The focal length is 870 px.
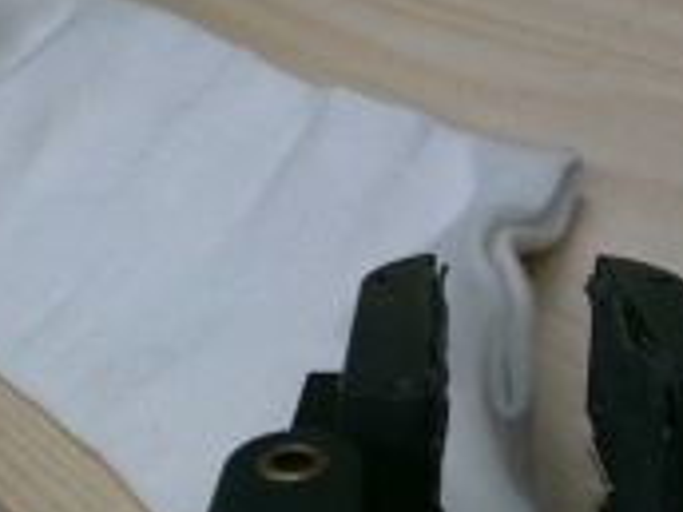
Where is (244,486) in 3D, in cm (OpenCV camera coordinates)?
(-0.7, 1.8, 6.8)

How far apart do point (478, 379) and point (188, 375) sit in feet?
0.18

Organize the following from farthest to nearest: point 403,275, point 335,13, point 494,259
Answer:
point 335,13, point 494,259, point 403,275

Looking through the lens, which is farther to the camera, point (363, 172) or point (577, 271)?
point (363, 172)

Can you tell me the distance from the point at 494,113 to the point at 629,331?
85mm

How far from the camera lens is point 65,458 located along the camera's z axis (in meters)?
0.16

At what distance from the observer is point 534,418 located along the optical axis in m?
0.12

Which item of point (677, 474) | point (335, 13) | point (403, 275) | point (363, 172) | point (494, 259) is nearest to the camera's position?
point (677, 474)

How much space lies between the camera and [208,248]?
0.546 ft

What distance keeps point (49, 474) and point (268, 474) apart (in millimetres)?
99

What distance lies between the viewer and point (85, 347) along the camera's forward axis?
165 mm

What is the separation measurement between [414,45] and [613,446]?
110 mm

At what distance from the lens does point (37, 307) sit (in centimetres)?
17.4

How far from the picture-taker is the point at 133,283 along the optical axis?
0.17m

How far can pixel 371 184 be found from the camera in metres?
0.16

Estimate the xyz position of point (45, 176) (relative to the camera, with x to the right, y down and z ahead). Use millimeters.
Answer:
(-61, -17, 190)

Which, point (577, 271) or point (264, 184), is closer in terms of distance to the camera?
point (577, 271)

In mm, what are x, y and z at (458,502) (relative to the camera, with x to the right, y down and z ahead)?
(15, 31, 108)

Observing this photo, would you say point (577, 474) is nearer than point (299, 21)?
Yes

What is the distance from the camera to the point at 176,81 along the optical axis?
0.19 m

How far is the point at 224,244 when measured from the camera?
165 millimetres

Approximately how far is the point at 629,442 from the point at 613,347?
10 millimetres

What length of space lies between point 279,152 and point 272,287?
0.03 meters
